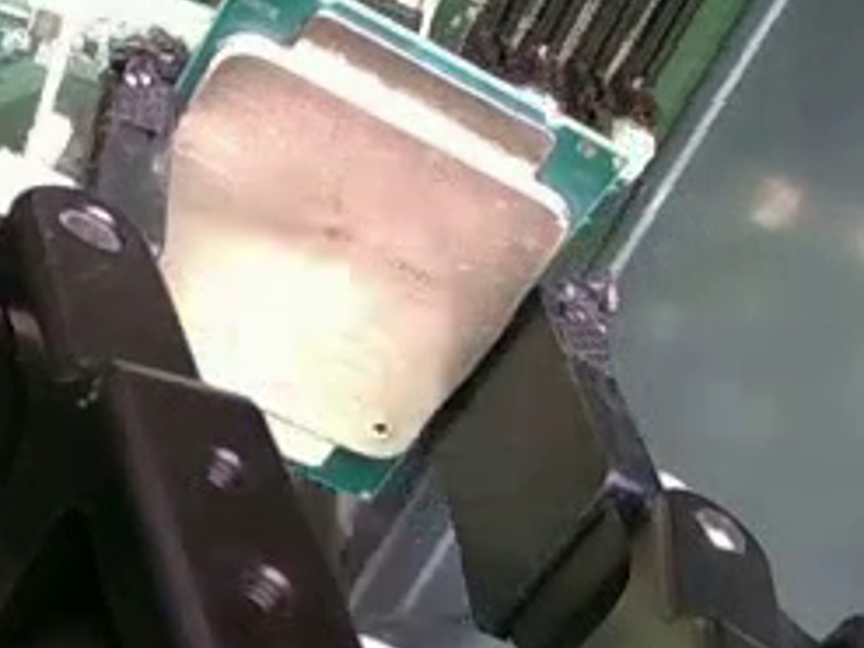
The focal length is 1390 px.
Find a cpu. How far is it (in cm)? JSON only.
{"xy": [351, 236], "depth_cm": 14.7}
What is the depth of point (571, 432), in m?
0.139
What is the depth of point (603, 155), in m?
0.152
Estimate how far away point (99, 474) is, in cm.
8.7
